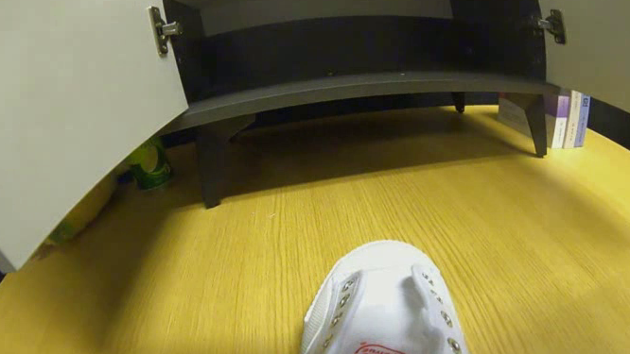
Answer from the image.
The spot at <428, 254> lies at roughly twenty-three centimetres from the camera.
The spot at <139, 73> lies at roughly nineteen centimetres from the camera.
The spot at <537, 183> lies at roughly thirty centimetres from the camera.
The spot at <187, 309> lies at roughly twenty centimetres from the camera.
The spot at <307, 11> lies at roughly forty-five centimetres from the camera.
